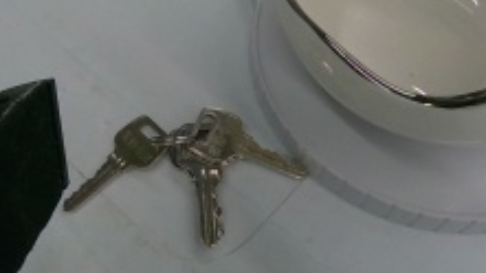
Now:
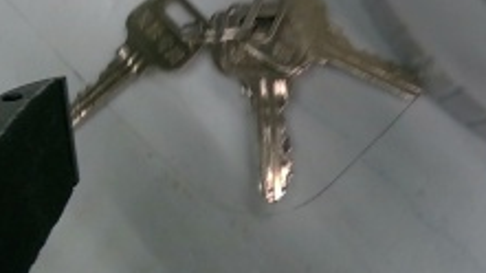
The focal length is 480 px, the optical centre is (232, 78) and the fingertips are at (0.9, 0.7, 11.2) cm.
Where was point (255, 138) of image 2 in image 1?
[198, 207]
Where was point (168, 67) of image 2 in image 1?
[142, 165]
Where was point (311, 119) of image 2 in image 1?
[235, 196]
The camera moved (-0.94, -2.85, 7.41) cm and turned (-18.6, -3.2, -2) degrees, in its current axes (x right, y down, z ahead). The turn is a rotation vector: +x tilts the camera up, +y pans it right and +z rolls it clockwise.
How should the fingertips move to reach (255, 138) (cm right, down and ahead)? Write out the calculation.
Same point in image 1: (198, 207)
Lens distortion: small
With the camera's turn undone = (198, 207) rotated by (18.6, 3.2, 2) degrees = (224, 47)
Parallax in y = 47 - 138 = -91 px
Pixels from centre = 47 - 78 = -31 px
Depth = (focal length · move down - pixels from centre · move ahead) / parallax = (480 · (-2.85) - (-31) · 7.41) / (-91) = (-1368 - (-229.71)) / (-91) = -1138.29 / (-91) = 12.5 cm
Right of the camera = (x - centre x) · depth / focal length = (255 - 232) · 12.5 / 480 = 0.6 cm
Down from the camera = (y - centre y) · depth / focal length = (138 - 78) · 12.5 / 480 = 1.6 cm
From the fingertips = (right, down, depth) - fingertips = (0.6, 1.6, 12.5) - (0.9, 0.7, 11.2) = (-0.3, 0.9, 1.3) cm
Is that point where the fingertips would close? maybe
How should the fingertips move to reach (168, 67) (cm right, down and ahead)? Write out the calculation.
Same point in image 1: (142, 165)
Lens distortion: small
With the camera's turn undone = (142, 165) rotated by (18.6, 3.2, 2) degrees = (170, 5)
Parallax in y = 5 - 67 = -62 px
Pixels from centre = 5 - 78 = -73 px
Depth = (focal length · move down - pixels from centre · move ahead) / parallax = (480 · (-2.85) - (-73) · 7.41) / (-62) = (-1368 - (-540.93)) / (-62) = -827.07 / (-62) = 13.3 cm
Right of the camera = (x - centre x) · depth / focal length = (168 - 232) · 13.3 / 480 = -1.8 cm
Down from the camera = (y - centre y) · depth / focal length = (67 - 78) · 13.3 / 480 = -0.3 cm
From the fingertips = (right, down, depth) - fingertips = (-1.8, -0.3, 13.3) - (0.9, 0.7, 11.2) = (-2.7, -1.0, 2.1) cm
Is that point where the fingertips would close? no
